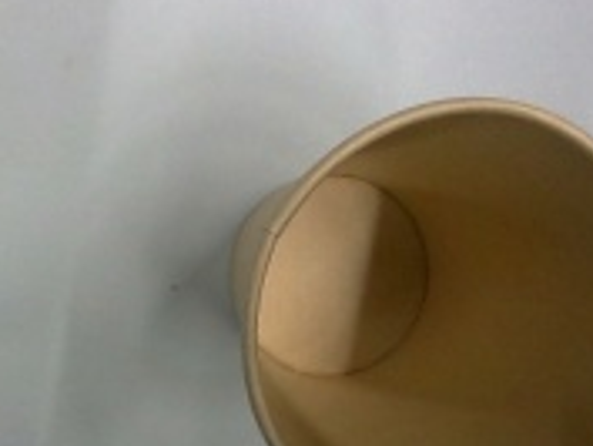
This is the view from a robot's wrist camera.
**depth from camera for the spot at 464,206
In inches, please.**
6.9

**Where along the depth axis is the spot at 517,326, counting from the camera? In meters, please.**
0.162

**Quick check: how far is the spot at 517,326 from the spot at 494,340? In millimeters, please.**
8

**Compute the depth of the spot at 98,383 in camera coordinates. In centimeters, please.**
18.6

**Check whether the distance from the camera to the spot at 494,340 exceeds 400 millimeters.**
nope

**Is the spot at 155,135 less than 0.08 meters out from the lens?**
nope

